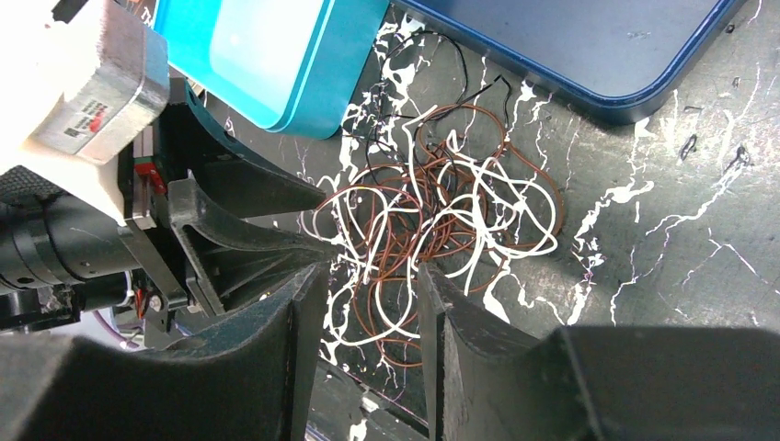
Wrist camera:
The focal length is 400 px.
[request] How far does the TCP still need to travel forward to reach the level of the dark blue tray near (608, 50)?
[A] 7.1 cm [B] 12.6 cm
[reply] [B]
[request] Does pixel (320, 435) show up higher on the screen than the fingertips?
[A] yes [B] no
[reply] [B]
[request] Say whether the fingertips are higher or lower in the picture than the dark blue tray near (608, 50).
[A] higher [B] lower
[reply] [B]
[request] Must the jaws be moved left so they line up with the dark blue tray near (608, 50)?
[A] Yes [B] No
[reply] [B]
